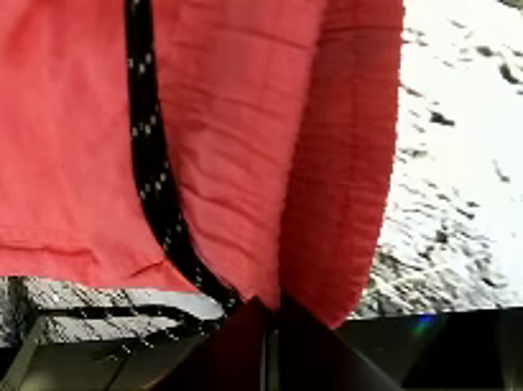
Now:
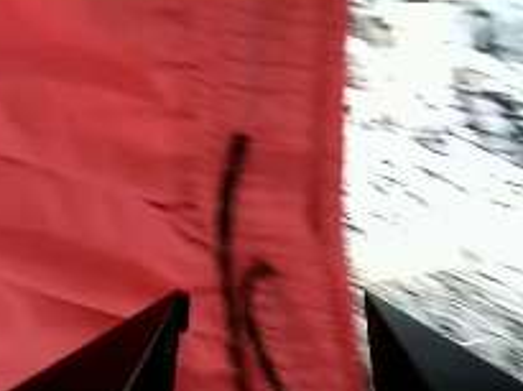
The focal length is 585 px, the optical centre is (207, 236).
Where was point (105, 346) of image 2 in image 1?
on the gripper
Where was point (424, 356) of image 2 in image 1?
on the gripper
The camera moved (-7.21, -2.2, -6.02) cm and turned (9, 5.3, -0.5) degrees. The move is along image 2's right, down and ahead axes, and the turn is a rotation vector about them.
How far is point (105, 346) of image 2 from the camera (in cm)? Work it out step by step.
Match in image 1: it moves with the camera, so can't triangulate
Depth by eye ~ 12.8 cm
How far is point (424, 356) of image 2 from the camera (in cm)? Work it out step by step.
Match in image 1: it moves with the camera, so can't triangulate
Depth by eye ~ 12.2 cm
